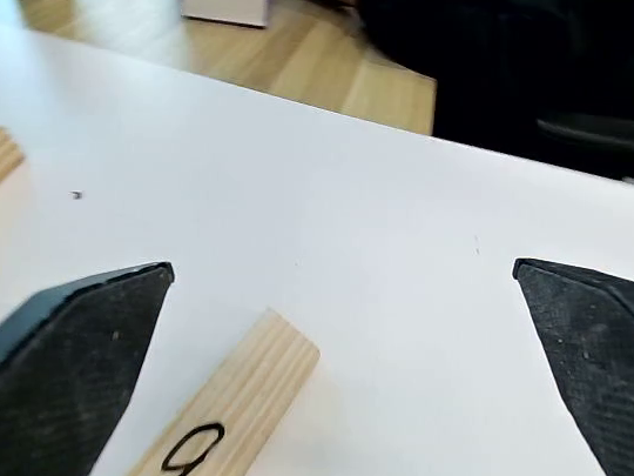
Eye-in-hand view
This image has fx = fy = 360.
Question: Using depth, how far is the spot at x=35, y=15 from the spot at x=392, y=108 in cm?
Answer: roughly 40.9cm

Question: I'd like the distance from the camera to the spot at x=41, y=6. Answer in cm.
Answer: roughly 43.7cm

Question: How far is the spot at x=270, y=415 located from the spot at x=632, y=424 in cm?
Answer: roughly 14.5cm

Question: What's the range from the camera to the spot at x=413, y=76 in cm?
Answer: roughly 46.9cm

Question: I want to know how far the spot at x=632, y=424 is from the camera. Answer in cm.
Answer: roughly 5.6cm

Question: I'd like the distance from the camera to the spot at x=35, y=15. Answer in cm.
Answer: roughly 42.1cm

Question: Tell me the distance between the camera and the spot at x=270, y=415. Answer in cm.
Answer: roughly 16.8cm

